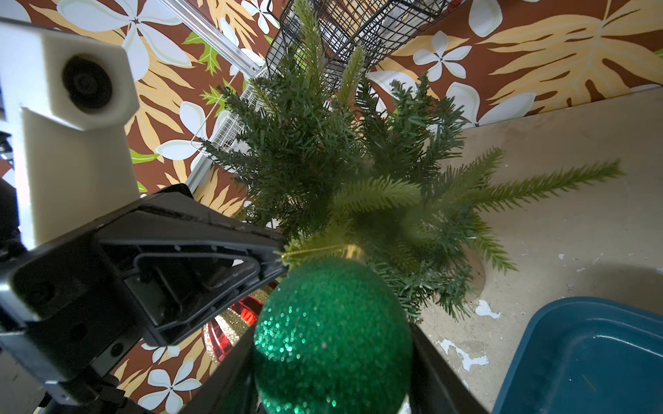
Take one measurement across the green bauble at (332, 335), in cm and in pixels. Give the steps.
Actual size ≈ 5.1 cm
Endpoints: (254, 335), (411, 335)
Size in pixels = 411 − 254 = 157 px
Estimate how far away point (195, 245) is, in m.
0.11
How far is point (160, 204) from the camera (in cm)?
12.3
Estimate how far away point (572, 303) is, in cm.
21.6
